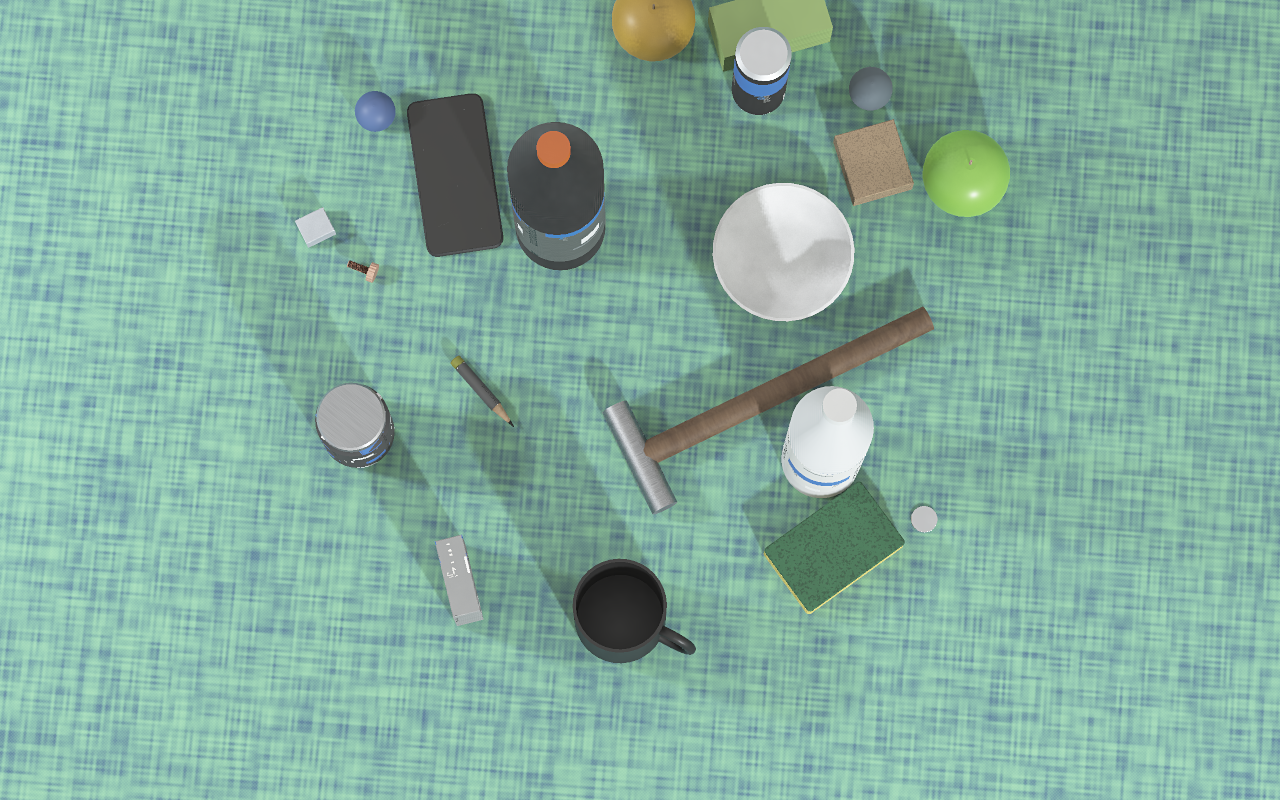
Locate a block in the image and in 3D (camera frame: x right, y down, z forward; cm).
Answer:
[315, 227], at (-31.5, -16.7, 328.3)

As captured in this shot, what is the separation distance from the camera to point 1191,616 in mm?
3238

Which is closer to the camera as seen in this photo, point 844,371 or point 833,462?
point 833,462

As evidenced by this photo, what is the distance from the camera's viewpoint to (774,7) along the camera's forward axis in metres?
3.290

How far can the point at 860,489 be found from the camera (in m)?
3.231

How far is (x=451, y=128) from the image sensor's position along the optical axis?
3311mm

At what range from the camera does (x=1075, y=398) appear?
3274 millimetres

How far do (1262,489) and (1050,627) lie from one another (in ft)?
0.809

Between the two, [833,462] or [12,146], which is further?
[12,146]

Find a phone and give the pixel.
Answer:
(455, 175)

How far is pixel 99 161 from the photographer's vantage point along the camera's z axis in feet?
10.869

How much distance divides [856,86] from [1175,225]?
0.341 m

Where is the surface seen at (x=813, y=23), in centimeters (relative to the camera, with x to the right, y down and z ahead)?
(16.9, -36.6, 328.7)

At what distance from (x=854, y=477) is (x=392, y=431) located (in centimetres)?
44.4

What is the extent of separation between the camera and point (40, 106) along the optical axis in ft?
10.900

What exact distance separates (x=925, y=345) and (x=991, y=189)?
0.166 meters

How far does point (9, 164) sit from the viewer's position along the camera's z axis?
3312mm

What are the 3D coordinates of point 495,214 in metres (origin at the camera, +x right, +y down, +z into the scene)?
(-0.141, -0.181, 3.296)
